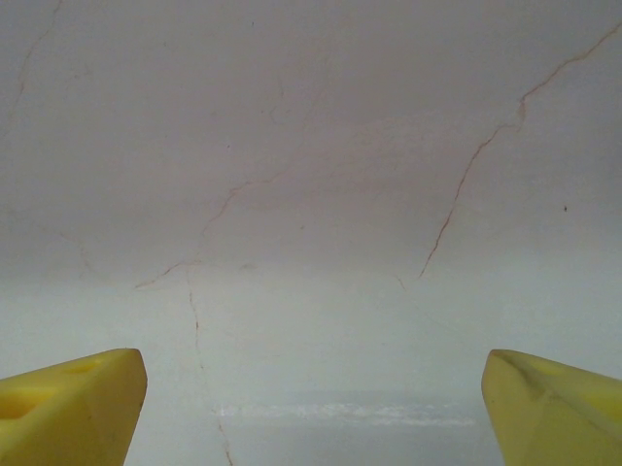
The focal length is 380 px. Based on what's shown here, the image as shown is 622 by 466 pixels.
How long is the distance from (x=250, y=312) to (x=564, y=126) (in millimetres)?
166

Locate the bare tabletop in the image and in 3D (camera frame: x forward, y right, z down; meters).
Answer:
(311,176), at (0.187, 0.001, -0.028)

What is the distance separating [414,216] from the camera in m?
0.174

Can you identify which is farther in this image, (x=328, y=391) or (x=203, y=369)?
(x=203, y=369)

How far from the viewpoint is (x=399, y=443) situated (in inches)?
7.02

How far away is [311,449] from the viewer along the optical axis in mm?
191

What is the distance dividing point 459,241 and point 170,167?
15.4cm

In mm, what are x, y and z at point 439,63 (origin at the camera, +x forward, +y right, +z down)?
(169, 58, -76)

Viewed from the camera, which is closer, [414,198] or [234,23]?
[414,198]

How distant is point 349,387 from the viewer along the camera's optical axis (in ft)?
0.606

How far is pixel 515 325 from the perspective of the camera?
0.535 feet

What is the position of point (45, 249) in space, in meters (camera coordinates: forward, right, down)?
(0.238, -0.166, 0.011)

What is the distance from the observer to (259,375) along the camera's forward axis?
0.651 ft

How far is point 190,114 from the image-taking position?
205 millimetres

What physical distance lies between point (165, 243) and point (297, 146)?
9.2cm

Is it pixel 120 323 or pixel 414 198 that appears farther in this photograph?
pixel 120 323

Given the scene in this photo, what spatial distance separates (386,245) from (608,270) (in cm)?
8.9

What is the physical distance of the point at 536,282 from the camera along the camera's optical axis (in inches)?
6.31
